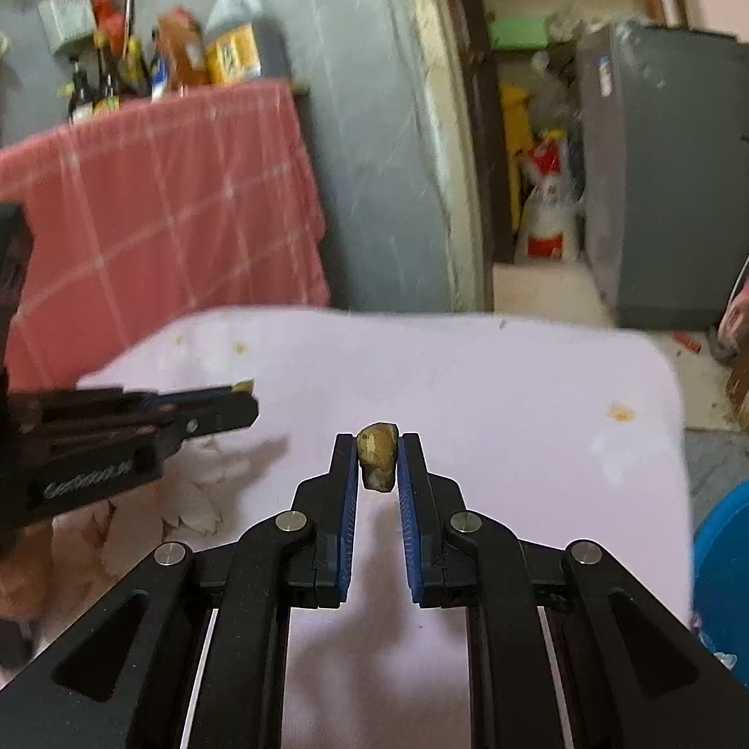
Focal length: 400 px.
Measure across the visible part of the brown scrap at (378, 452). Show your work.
Real span ≈ 2.2 cm
Edge pixels: (378, 422), (378, 491)
Apparent span = 491 - 422 = 69 px
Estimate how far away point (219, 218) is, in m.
0.459
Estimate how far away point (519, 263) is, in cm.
144.7
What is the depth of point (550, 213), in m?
1.340
